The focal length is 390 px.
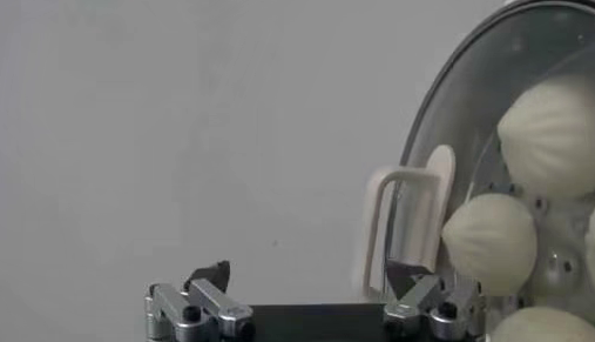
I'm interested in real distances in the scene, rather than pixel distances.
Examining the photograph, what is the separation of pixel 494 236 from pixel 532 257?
0.03 m

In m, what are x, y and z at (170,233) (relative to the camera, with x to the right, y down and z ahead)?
(-0.192, 0.094, 0.576)

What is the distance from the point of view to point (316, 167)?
0.59 meters

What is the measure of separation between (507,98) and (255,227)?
1.259 feet

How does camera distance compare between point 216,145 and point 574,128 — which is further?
point 216,145

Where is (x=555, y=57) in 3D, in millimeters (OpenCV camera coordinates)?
(179, -79, 271)

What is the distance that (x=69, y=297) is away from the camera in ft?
1.85

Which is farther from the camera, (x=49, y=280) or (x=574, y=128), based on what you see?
(x=49, y=280)

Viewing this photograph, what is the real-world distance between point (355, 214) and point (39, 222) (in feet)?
1.56

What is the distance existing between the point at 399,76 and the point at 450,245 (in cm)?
36.0

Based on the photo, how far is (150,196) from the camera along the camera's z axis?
575 millimetres

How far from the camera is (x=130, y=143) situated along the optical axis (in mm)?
576

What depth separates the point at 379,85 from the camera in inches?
23.52

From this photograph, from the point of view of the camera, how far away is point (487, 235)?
28.1 centimetres

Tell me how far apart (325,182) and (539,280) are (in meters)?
0.35

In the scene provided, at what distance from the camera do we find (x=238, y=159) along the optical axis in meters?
0.58

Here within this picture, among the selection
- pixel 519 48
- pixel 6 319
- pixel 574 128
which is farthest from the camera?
pixel 6 319

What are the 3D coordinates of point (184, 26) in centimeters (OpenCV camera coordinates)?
(-17.1, -21.9, 58.2)

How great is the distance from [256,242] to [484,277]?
36.0cm

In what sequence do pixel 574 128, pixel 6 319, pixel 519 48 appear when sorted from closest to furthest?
1. pixel 574 128
2. pixel 519 48
3. pixel 6 319

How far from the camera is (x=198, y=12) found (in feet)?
1.91

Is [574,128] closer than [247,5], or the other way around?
[574,128]

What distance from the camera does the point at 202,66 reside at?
0.58 metres
